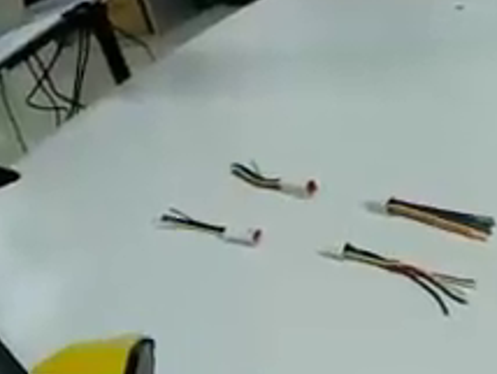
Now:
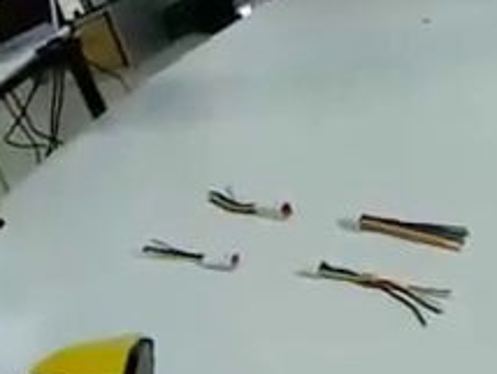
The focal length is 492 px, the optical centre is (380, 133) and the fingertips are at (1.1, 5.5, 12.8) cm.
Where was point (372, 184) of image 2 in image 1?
[400, 167]
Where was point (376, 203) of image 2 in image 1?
[405, 188]
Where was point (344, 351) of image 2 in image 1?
[364, 336]
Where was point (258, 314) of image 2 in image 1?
[278, 294]
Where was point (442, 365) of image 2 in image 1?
[460, 357]
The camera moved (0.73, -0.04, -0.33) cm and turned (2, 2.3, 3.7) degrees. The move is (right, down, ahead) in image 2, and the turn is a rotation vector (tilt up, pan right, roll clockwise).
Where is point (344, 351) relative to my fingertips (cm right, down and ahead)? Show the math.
Match in image 1: (364, 336)
Lens distortion: too large to triangulate
Estimated depth ≈ 22.3 cm
Right of the camera ≈ -1.8 cm
Down from the camera ≈ 10.6 cm
Offset = (right, down, depth) - fingertips = (-1.8, 10.6, 22.3) - (1.1, 5.5, 12.8) = (-2.9, 5.1, 9.5) cm
Would the fingertips close on that exact spot? no
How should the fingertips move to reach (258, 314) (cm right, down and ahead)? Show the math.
Match in image 1: (278, 294)
Lens distortion: too large to triangulate
Estimated depth ≈ 25.9 cm
Right of the camera ≈ -6.9 cm
Down from the camera ≈ 10.2 cm
Offset = (right, down, depth) - fingertips = (-6.9, 10.2, 25.9) - (1.1, 5.5, 12.8) = (-8.0, 4.7, 13.1) cm
Would the fingertips close on that exact spot? no
